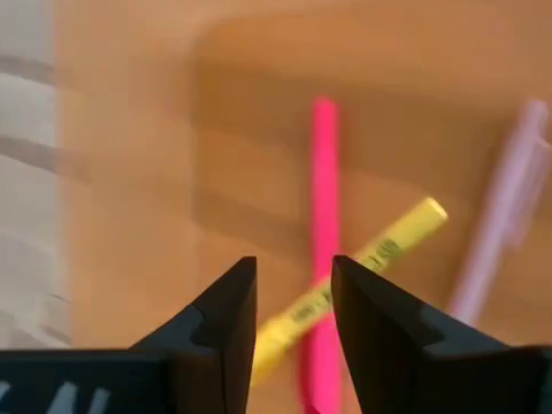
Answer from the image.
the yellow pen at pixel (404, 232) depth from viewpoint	147 millimeters
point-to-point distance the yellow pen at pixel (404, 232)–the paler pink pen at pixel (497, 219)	32 millimeters
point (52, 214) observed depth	196 millimeters
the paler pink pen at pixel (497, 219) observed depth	137 millimeters
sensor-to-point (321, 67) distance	151 millimeters
